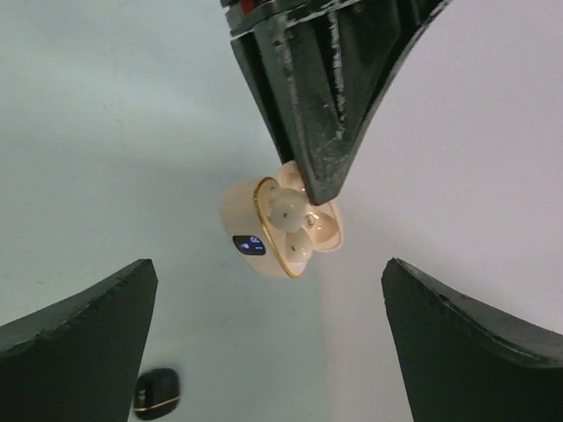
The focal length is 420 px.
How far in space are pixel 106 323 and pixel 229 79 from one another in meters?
0.540

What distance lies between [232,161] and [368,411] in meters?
0.450

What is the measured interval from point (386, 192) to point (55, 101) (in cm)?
48.0

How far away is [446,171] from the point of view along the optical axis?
628mm

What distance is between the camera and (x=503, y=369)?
0.241 feet

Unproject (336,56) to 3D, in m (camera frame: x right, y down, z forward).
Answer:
(0.021, -0.059, 0.163)

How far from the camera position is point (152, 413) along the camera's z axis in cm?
39.0

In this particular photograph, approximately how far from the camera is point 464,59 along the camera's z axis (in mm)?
623

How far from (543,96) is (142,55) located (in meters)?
0.514

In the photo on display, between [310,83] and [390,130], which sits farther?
[390,130]

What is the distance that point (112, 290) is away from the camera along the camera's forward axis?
4.22 inches

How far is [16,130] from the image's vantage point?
338mm

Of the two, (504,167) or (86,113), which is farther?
(504,167)

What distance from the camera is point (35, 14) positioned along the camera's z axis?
0.364m

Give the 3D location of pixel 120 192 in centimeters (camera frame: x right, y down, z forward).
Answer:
(-16.1, -1.8, 41.7)

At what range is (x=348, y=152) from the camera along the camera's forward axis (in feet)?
0.614

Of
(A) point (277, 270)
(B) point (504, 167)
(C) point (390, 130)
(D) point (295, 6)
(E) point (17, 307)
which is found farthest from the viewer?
(C) point (390, 130)

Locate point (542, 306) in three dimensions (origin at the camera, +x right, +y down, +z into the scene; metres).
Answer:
(0.345, 0.127, 0.560)

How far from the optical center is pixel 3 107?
1.086 feet

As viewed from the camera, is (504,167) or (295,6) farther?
(504,167)

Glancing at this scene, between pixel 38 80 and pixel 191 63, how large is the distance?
211 mm

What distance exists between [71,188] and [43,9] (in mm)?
162

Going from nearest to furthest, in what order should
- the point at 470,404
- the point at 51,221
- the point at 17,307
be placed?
the point at 470,404, the point at 17,307, the point at 51,221
